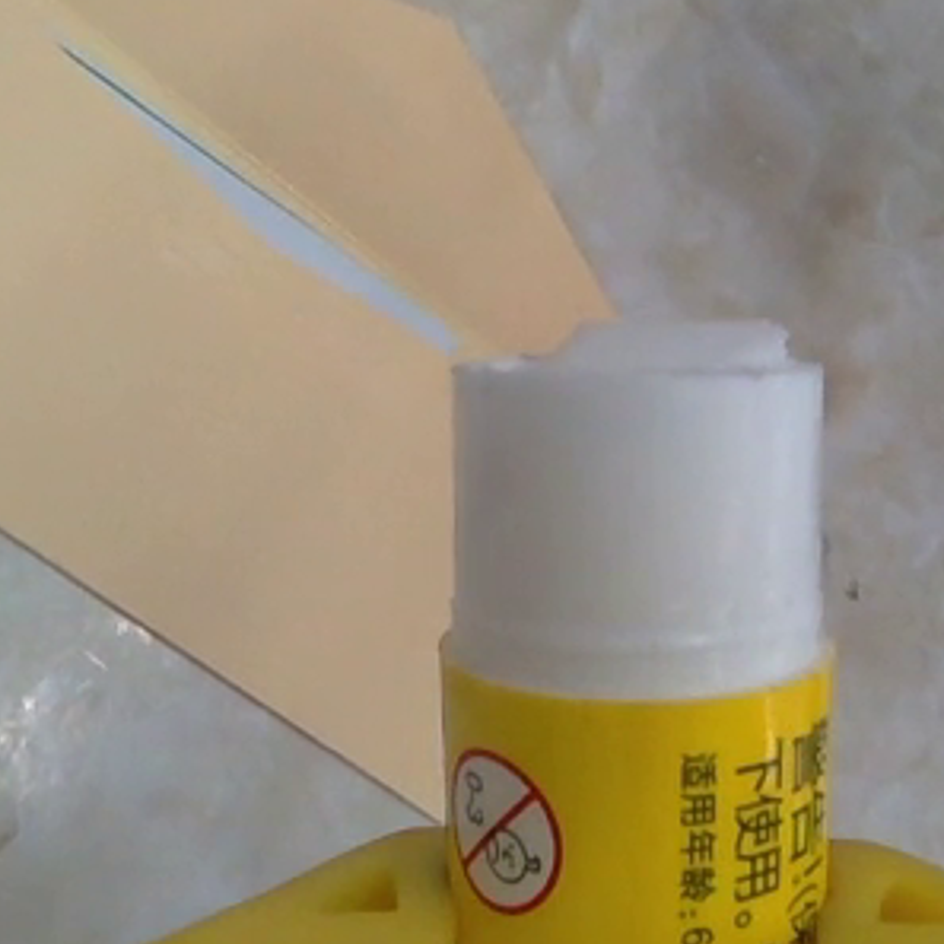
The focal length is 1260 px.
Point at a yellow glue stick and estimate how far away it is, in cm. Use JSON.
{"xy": [637, 665], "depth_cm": 7.0}
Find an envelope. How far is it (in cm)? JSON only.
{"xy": [116, 208], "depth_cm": 28.7}
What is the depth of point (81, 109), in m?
0.290
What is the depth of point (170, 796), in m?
0.257
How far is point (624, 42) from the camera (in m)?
0.390
